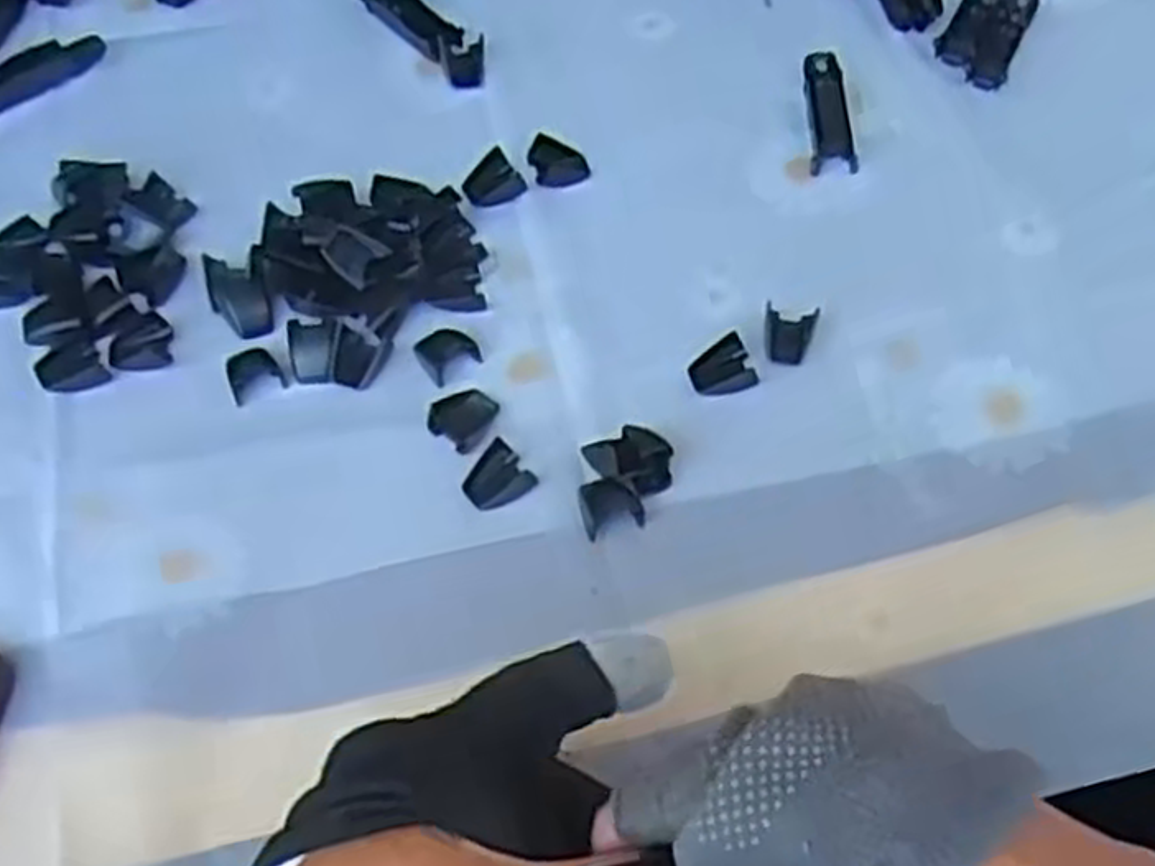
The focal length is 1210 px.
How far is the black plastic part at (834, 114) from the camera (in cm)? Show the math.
Edge pixels: (813, 52), (821, 172)
Physical span ~ 5.0 cm
Apparent span = sqrt((821 - 813)**2 + (172 - 52)**2) = 120 px
Distance = focal length * physical span / apparent span = 1210 * 5.0 / 120 = 50.4 cm
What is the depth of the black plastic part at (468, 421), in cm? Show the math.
Edge pixels: (493, 399), (456, 452)
Physical span ~ 2.3 cm
Apparent span = sqrt((493 - 456)**2 + (452 - 399)**2) = 65 px
Distance = focal length * physical span / apparent span = 1210 * 2.3 / 65 = 42.8 cm
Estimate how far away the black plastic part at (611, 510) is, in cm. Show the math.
Edge pixels: (581, 516), (642, 498)
Physical span ~ 2.2 cm
Apparent span = sqrt((642 - 581)**2 + (516 - 498)**2) = 64 px
Distance = focal length * physical span / apparent span = 1210 * 2.2 / 64 = 41.6 cm
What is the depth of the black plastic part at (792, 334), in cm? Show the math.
Edge pixels: (771, 304), (771, 363)
Physical span ~ 2.2 cm
Apparent span = 363 - 304 = 59 px
Distance = focal length * physical span / apparent span = 1210 * 2.2 / 59 = 45.1 cm
